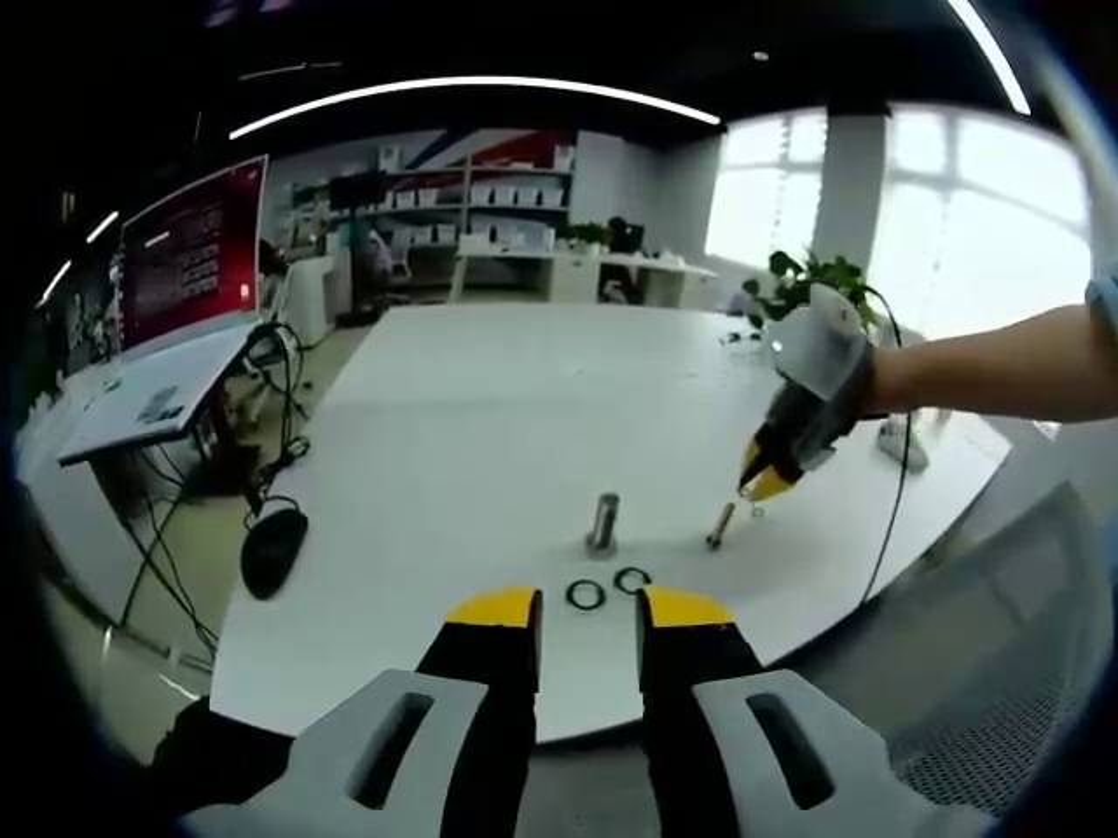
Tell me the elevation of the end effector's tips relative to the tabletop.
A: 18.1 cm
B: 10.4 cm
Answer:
A
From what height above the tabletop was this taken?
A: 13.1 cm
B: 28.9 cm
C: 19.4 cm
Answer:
B
